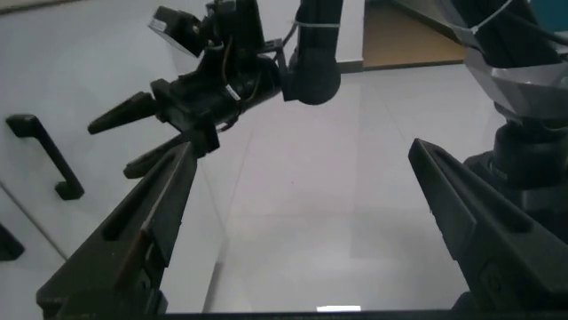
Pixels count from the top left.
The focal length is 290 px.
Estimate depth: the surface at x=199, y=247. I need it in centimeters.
Approximately 75.1 cm.
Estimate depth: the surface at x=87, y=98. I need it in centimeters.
Approximately 39.0 cm.
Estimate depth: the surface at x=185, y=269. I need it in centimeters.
Approximately 66.4 cm.
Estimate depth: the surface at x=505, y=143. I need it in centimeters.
Approximately 39.4 cm.
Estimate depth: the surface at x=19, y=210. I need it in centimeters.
Approximately 29.3 cm.
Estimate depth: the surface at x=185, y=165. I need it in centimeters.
Approximately 11.7 cm.
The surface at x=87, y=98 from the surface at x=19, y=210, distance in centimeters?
Approximately 16.9 cm.
